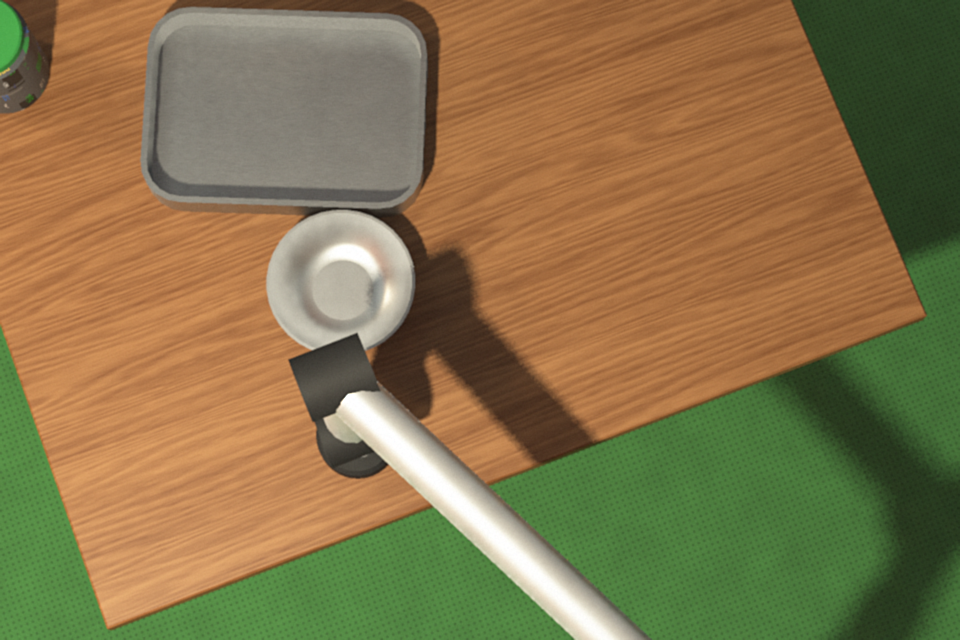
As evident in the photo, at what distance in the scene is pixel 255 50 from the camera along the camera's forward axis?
7.784ft

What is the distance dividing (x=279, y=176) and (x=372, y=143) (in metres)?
0.103

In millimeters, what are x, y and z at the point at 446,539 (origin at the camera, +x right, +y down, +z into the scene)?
(-44, 289, 2970)

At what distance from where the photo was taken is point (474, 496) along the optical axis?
2.046 metres

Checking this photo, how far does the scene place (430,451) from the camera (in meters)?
2.046

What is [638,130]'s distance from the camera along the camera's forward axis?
236.1cm

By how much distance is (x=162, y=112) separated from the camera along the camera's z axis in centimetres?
236.0

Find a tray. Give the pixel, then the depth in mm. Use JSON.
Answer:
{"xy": [284, 112], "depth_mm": 2360}

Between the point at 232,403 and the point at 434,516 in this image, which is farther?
the point at 434,516

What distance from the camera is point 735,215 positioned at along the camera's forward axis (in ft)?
7.689

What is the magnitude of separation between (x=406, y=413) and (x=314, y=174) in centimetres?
39.1

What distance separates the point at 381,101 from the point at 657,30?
0.301 metres

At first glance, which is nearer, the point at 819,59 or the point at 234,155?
the point at 234,155

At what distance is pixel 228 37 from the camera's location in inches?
93.51

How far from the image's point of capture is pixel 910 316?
7.625ft

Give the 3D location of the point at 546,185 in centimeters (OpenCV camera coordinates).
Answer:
(6.9, -14.0, 234.9)

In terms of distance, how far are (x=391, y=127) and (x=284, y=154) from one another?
0.115 metres
